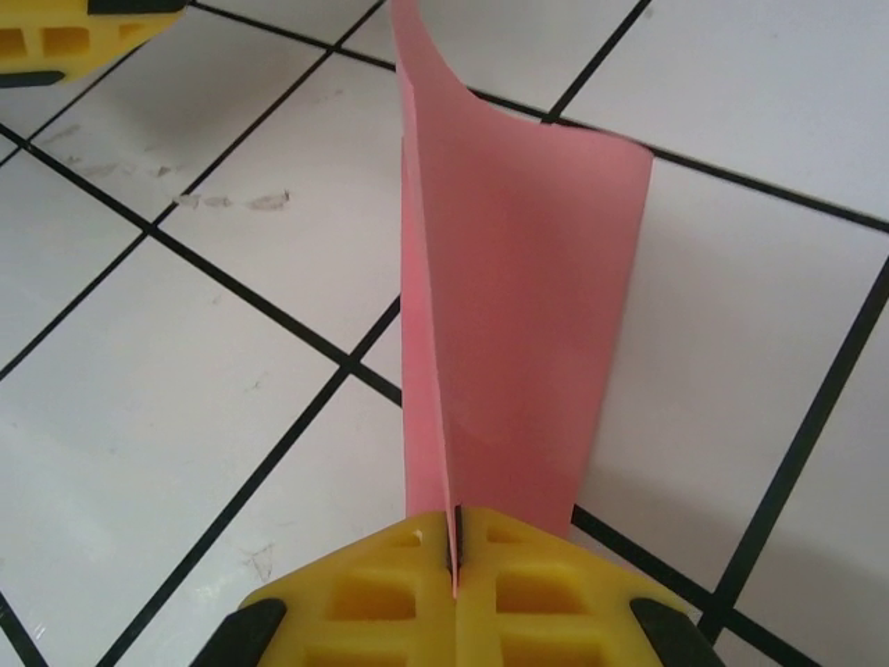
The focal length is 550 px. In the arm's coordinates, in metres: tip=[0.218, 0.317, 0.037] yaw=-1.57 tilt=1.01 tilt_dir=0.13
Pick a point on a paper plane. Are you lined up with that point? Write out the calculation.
Paper plane: pixel (517, 335)
Going straight down, the gripper lands at: (485, 566)
Offset right in the picture ≈ 0.011 m
Offset up in the picture ≈ 0.053 m
Picture right, in the arm's axes = (cos(yaw), sin(yaw)) = (cos(-1.57), sin(-1.57)) = (0.001, -1.000)
Picture up, in the arm's axes = (-sin(yaw), cos(yaw)) = (1.000, 0.001)
Move = offset right * picture right + offset up * picture up = 0.011 * (0.001, -1.000) + 0.053 * (1.000, 0.001) = (0.053, -0.011) m
Goal = tip + move = (0.218, 0.317) + (0.053, -0.011) = (0.271, 0.306) m
Length of the move = sqrt(0.053^2 + (-0.011)^2) = 0.054 m
Lined up (within 0.02 m)? 0.054 >= 0.02, so no
